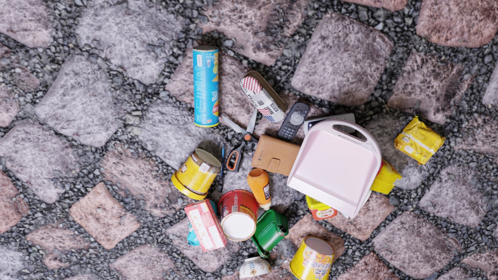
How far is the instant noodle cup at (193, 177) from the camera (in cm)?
105.8
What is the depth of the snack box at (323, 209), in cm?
112.6
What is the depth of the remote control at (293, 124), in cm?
103.9
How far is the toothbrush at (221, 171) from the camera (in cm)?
109.4
